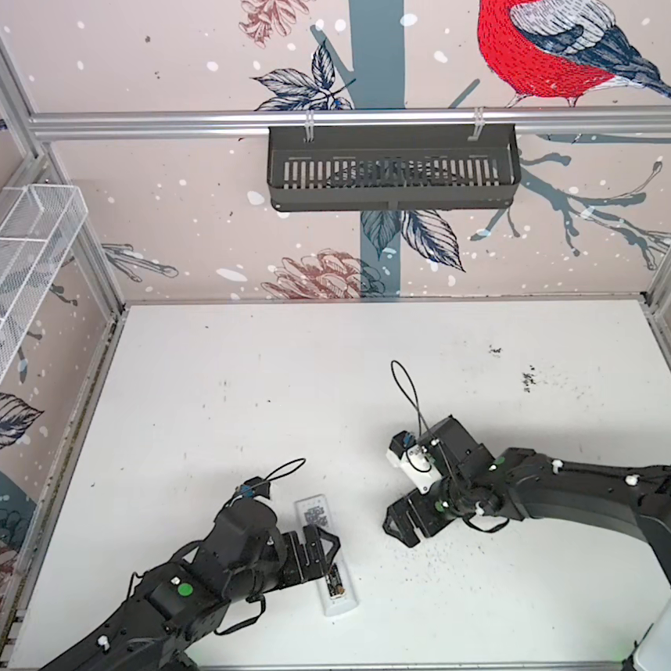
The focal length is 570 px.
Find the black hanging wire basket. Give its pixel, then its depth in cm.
(308, 166), 97.9 cm
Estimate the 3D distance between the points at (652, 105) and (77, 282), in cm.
113.7
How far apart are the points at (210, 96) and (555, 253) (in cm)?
75.3
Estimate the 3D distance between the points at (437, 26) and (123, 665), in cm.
93.9
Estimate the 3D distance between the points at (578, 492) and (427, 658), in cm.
38.5
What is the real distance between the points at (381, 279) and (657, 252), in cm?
58.7
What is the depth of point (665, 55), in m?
0.903
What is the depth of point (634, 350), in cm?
116.1
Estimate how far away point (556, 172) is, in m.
1.063
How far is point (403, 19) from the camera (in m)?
0.879
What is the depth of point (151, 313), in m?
1.272
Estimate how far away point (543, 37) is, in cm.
89.1
